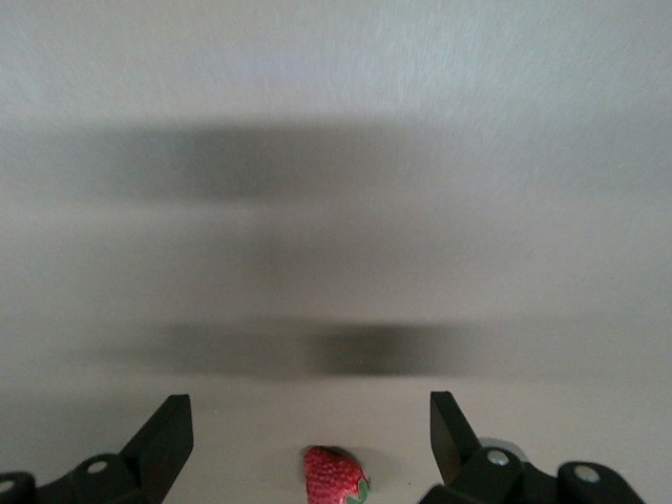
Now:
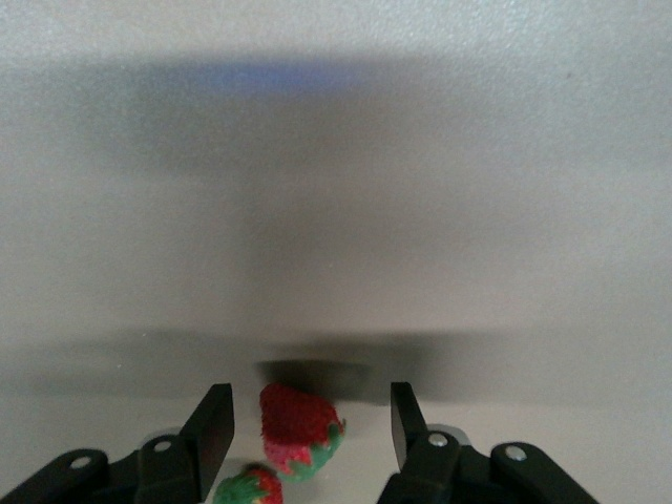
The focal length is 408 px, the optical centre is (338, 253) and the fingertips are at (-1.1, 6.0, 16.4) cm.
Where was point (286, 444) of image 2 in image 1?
[326, 500]
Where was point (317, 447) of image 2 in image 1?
[351, 499]
